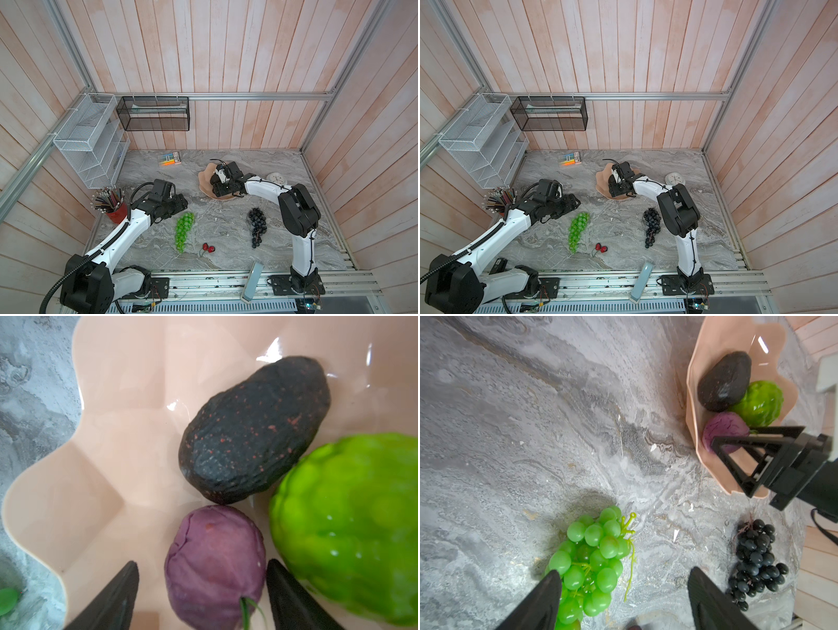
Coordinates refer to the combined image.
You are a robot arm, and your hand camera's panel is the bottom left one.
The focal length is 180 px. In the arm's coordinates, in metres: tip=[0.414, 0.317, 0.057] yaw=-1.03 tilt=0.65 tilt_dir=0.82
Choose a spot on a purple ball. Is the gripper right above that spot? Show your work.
Purple ball: at (215, 566)
Going straight down, the gripper lands at: (198, 569)
Offset right in the picture ~ 0.011 m
Offset up in the picture ~ 0.009 m
Picture right, in the arm's axes = (cos(yaw), sin(yaw)) = (cos(-1.03), sin(-1.03)) = (0.515, -0.857)
Picture up, in the arm's axes = (-sin(yaw), cos(yaw)) = (0.857, 0.515)
Move = offset right * picture right + offset up * picture up = 0.011 * (0.515, -0.857) + 0.009 * (0.857, 0.515) = (0.013, -0.005) m
Goal = tip + move = (0.414, 0.317) + (0.013, -0.005) = (0.427, 0.312) m
Distance to move = sqrt(0.013**2 + (-0.005)**2) = 0.014 m
Lined up (within 0.02 m)? 0.014 < 0.02, so yes
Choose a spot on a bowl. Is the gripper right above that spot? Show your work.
Bowl: at (84, 493)
Going straight down, the gripper lands at: (198, 569)
Offset right in the picture ~ -0.067 m
Offset up in the picture ~ 0.039 m
Picture right, in the arm's axes = (cos(yaw), sin(yaw)) = (cos(-1.03), sin(-1.03)) = (0.515, -0.857)
Picture up, in the arm's axes = (-sin(yaw), cos(yaw)) = (0.857, 0.515)
Move = offset right * picture right + offset up * picture up = -0.067 * (0.515, -0.857) + 0.039 * (0.857, 0.515) = (-0.001, 0.078) m
Goal = tip + move = (0.414, 0.317) + (-0.001, 0.078) = (0.413, 0.395) m
Distance to move = sqrt((-0.001)**2 + 0.078**2) = 0.078 m
Lined up (within 0.02 m)? 0.078 >= 0.02, so no
